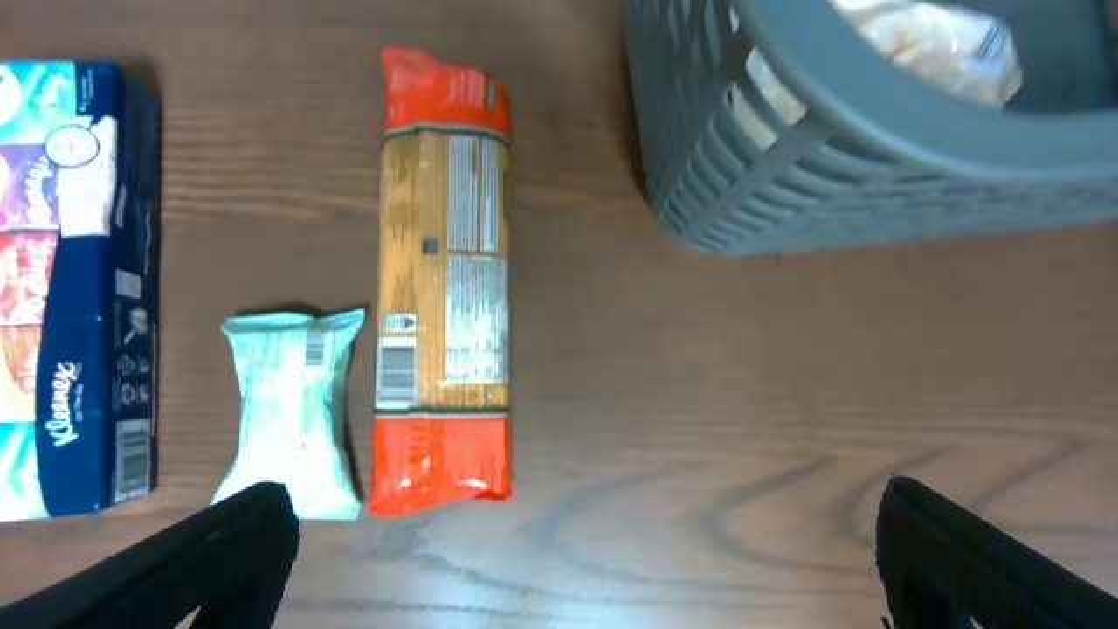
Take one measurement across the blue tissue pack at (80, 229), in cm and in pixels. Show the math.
Physical size ≈ 26.0 cm
Edges: (80, 62), (80, 512)
Apparent size = 512 - 62 = 450 px
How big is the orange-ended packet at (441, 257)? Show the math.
Physical size ≈ 28.0 cm
Edges: (441, 63), (441, 505)
Apparent size = 505 - 63 = 442 px
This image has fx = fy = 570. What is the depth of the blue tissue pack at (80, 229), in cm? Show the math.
Distance = focal length * physical size / apparent size = 570 * 26.0 / 450 = 32.9 cm
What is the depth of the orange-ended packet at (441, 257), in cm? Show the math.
Distance = focal length * physical size / apparent size = 570 * 28.0 / 442 = 36.1 cm
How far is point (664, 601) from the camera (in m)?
0.371
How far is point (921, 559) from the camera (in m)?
0.081
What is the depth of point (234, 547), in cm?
8.1
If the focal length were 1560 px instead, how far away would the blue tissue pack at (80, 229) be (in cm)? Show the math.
Distance = focal length * physical size / apparent size = 1560 * 26.0 / 450 = 90.1 cm
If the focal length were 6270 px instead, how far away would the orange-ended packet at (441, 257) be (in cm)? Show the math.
Distance = focal length * physical size / apparent size = 6270 * 28.0 / 442 = 397.2 cm
